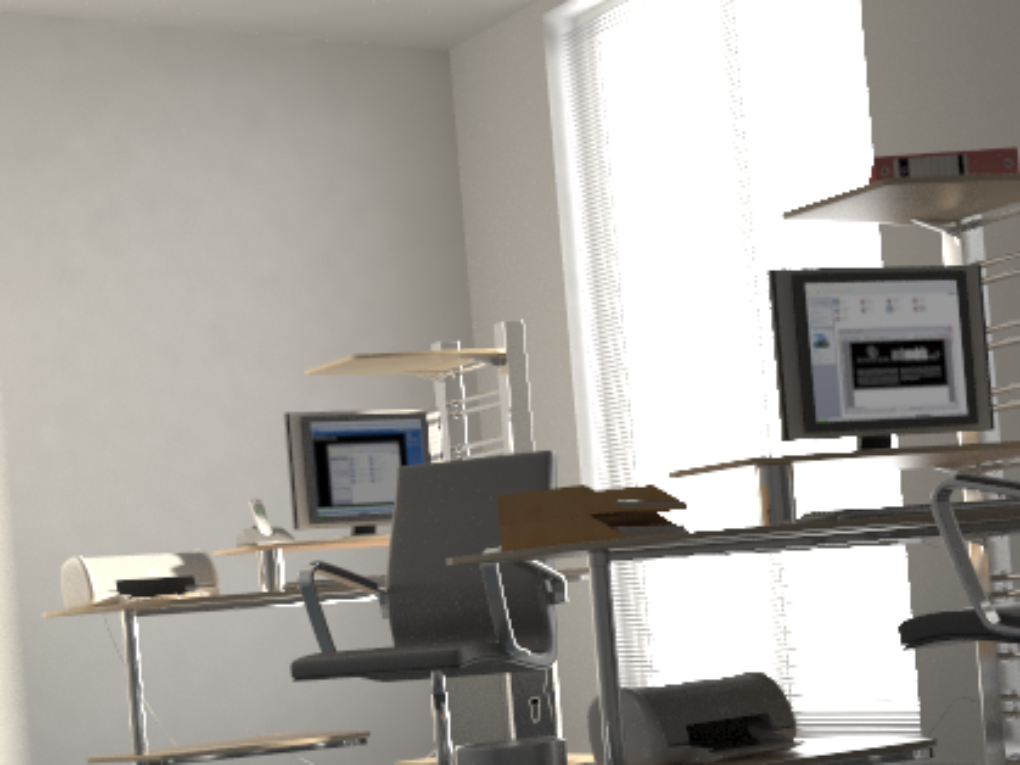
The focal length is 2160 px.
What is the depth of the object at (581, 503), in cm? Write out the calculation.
Edge pixels: (498, 505), (685, 505)
True size ≈ 37.7 cm
Size in pixels = 685 - 498 = 187 px
Depth = focal length * true size / size in pixels = 2160 * 37.7 / 187 = 435.5 cm
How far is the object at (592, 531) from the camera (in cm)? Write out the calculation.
Edge pixels: (502, 550), (684, 528)
True size ≈ 37.1 cm
Size in pixels = sqrt((684 - 502)^2 + (550 - 528)^2) = 183 px
Depth = focal length * true size / size in pixels = 2160 * 37.1 / 183 = 437.9 cm
